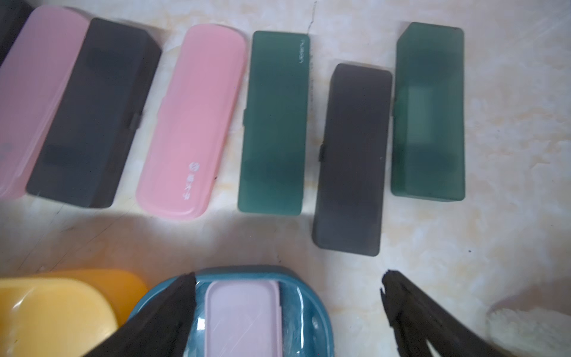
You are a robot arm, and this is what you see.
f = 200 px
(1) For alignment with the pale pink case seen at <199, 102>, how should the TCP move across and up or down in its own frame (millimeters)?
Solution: 109 mm left, then 55 mm up
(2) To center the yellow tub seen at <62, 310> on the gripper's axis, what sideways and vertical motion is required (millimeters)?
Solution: 187 mm left, then 76 mm down
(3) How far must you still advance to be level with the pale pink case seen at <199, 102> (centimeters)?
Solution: 18.5 cm
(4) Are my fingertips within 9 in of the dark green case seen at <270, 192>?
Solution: yes
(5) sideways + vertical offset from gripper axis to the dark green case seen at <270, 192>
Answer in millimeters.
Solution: 23 mm left, then 24 mm down
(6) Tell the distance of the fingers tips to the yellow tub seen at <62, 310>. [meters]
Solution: 0.205 m
